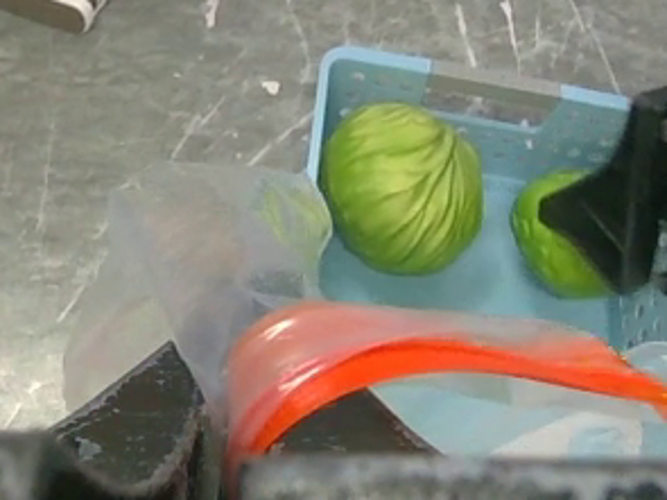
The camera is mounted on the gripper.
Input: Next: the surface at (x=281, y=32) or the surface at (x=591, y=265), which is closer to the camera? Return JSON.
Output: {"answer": "surface at (x=591, y=265)"}
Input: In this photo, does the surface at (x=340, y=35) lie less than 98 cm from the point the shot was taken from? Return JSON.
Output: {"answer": true}
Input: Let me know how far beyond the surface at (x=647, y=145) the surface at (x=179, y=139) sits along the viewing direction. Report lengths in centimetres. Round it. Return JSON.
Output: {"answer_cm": 18}
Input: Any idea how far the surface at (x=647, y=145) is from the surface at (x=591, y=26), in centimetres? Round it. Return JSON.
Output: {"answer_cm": 33}
